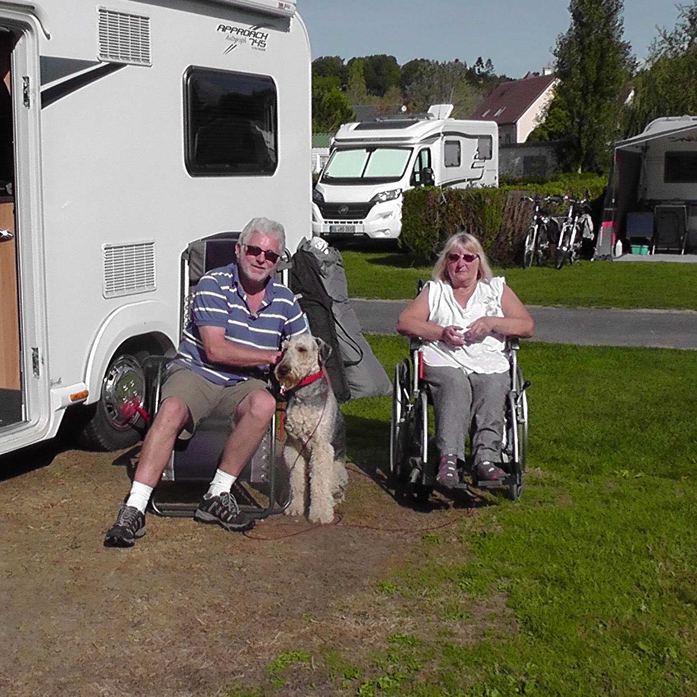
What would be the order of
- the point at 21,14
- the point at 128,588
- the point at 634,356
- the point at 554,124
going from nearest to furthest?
the point at 128,588 < the point at 21,14 < the point at 634,356 < the point at 554,124

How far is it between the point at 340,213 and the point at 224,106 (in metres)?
11.4

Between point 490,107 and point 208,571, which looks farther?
point 490,107

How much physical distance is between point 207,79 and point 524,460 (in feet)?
9.71

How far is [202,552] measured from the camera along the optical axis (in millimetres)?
4387

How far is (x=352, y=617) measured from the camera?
3768 mm

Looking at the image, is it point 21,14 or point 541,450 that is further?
point 541,450

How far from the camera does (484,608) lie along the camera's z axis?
3.85 meters

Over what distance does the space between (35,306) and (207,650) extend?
2162 mm

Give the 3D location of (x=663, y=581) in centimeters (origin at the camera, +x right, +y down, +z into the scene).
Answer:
(124, 92, 404)

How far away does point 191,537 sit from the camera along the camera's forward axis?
4551 mm

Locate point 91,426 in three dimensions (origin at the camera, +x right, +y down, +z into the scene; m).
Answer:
(-1.43, 0.43, 5.71)

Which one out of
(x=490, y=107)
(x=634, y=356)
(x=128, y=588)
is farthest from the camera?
(x=490, y=107)

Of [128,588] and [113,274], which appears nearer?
[128,588]

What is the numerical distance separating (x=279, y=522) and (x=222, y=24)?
3.15 meters

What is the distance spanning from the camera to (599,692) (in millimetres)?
3215

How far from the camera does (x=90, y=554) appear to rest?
4363 millimetres

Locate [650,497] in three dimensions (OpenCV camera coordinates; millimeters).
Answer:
(1483, 733, 5039)

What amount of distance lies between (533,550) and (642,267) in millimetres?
11444

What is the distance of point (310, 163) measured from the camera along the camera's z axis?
7172mm

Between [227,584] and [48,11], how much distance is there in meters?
2.89

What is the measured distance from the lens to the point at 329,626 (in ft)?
12.1

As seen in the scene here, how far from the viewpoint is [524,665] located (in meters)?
3.37
